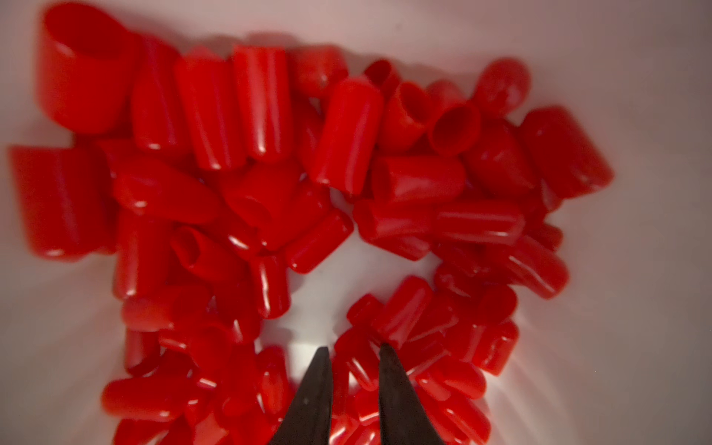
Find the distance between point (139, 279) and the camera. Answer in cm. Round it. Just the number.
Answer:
7
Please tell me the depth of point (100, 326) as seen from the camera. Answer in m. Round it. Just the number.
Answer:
0.08
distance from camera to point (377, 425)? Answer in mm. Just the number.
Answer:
107
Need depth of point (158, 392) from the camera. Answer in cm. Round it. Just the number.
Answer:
8
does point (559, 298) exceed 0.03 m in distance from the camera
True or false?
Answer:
True
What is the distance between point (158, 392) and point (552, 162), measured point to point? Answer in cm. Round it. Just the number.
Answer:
13
